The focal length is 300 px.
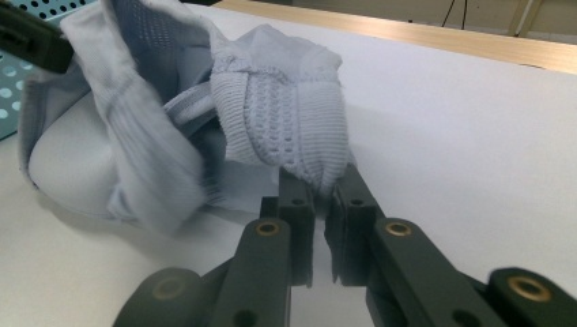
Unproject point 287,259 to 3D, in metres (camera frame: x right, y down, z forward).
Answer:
(0.000, 0.020, 0.060)

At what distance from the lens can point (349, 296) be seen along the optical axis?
0.152 m

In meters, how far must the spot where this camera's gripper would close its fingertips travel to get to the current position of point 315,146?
0.018

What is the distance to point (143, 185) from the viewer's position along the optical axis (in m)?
0.154

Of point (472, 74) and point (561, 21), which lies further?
point (561, 21)

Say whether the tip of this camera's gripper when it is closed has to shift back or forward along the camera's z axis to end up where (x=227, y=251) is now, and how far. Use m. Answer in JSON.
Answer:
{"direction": "forward", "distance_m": 0.066}

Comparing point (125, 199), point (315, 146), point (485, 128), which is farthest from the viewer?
point (485, 128)

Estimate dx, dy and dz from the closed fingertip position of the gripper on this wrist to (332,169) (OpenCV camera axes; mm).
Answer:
(6, -4, -15)

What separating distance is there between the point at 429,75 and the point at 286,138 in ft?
0.760

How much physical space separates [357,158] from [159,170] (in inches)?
5.29

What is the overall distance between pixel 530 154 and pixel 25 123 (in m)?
0.342

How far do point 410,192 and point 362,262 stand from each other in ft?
0.406

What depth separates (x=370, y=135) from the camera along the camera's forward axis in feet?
0.763

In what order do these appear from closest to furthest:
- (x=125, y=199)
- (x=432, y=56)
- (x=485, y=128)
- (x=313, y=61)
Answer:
(x=313, y=61)
(x=125, y=199)
(x=485, y=128)
(x=432, y=56)

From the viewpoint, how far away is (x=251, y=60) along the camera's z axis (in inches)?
4.74

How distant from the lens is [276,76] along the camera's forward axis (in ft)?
0.384

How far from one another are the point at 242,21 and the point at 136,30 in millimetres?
301

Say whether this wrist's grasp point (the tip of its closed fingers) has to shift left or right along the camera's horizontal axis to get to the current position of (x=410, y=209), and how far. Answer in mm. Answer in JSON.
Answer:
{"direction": "right", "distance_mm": 67}

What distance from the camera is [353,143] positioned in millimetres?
228

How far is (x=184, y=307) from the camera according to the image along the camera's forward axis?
0.050m

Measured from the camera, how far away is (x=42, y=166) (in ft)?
0.631

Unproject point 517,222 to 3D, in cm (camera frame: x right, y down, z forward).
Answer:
(13.1, 3.4, 16.7)

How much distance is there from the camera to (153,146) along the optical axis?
0.481 feet

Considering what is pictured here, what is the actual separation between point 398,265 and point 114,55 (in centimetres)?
17.2

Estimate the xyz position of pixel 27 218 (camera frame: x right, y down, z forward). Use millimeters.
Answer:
(-194, 42, 219)

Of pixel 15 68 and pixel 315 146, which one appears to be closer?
pixel 315 146

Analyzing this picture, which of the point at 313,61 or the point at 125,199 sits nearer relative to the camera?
the point at 313,61
